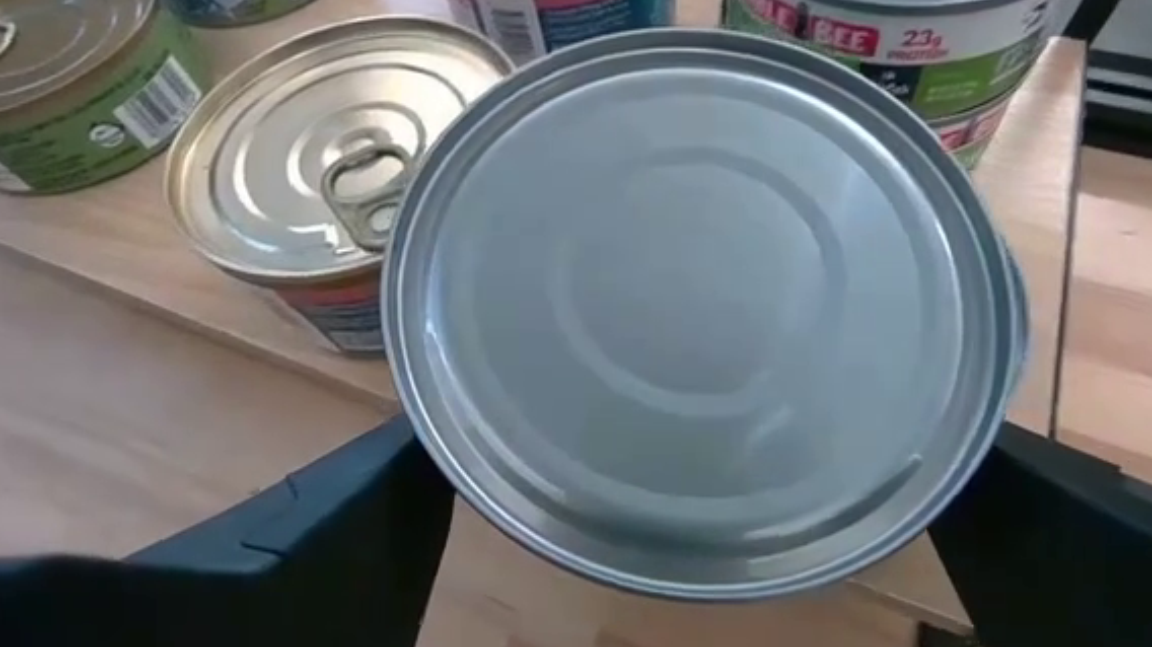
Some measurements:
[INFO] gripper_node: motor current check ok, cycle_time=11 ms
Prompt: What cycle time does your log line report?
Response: The log line reports a cycle time of 11 ms.

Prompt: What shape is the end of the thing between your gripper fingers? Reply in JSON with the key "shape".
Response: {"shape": "circle"}

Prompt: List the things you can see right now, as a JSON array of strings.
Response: ["large silver tin", "small tin with a ring pull", "tin with a green label and barcode", "tin with a green, white and red label", "other partly visible tins", "wooden surface", "black gripper fingers"]

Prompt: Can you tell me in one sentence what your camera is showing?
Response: A large silver tin is held between two black gripper fingers above a wooden surface, with several other tins standing behind it.

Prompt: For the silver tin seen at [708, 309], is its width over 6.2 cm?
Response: yep

